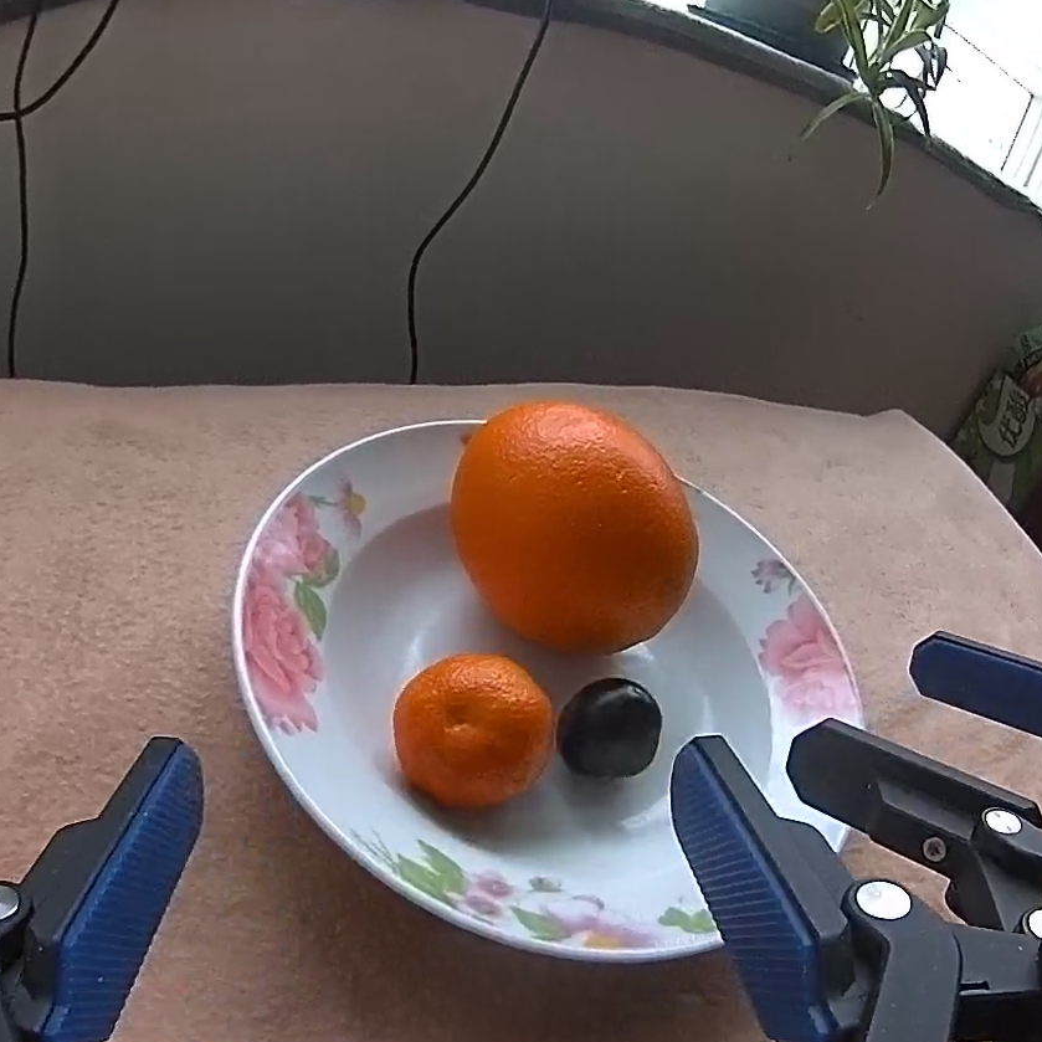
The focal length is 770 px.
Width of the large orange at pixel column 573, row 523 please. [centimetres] Maybe 6.7 cm.
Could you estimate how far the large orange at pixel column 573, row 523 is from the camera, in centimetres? I'd estimate 18.9 cm.
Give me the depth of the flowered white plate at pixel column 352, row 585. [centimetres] I'd estimate 21.2 cm.
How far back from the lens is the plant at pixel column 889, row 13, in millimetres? 316 mm or so.
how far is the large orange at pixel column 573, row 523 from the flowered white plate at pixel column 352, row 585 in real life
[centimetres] The distance is about 6.4 cm.
